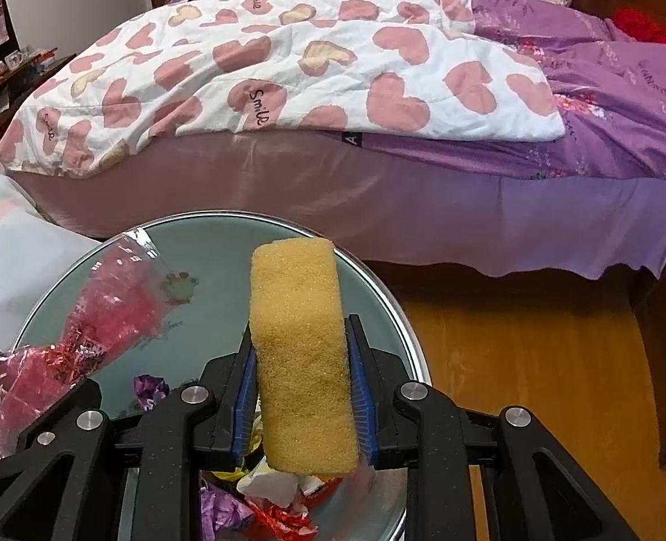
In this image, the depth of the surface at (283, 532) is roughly 18.6cm.
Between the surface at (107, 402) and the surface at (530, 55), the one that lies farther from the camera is the surface at (530, 55).
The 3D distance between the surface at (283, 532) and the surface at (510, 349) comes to 73.7cm.
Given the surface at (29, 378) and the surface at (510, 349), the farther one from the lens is the surface at (510, 349).
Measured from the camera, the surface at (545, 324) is 79.9cm away.
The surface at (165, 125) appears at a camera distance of 55.4cm.
